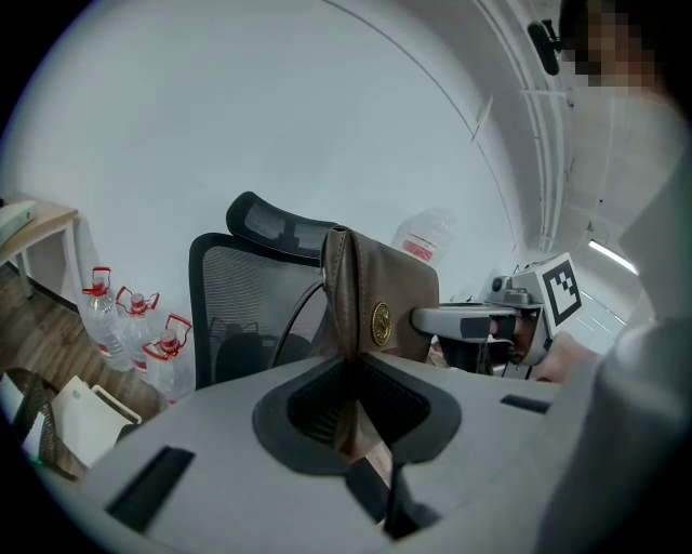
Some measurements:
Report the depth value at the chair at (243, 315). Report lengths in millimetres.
It's about 427 mm away.
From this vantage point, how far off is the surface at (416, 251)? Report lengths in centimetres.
It's about 84.5 cm away.
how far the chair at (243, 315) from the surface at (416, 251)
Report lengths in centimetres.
Roughly 83.8 cm.
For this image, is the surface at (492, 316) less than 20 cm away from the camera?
Yep
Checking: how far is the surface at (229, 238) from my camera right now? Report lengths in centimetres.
42.5 cm from the camera.
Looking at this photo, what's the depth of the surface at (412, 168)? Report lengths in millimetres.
Roughly 812 mm.
